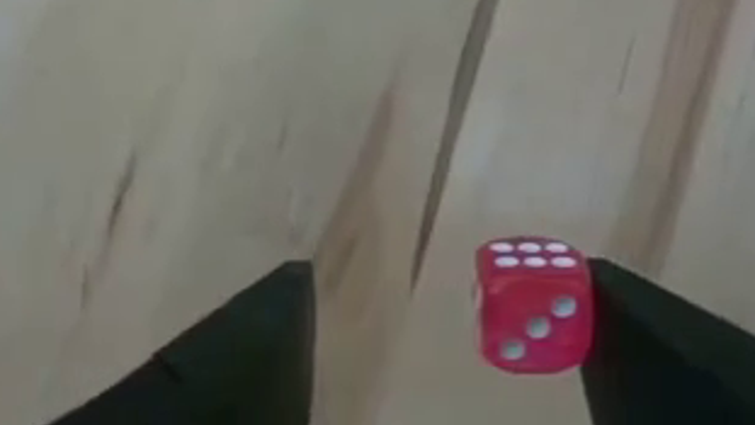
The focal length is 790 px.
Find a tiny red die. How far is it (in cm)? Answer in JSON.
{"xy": [535, 278], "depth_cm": 9.8}
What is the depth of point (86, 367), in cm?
14.1
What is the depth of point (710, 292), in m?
0.146
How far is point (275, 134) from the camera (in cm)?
14.4
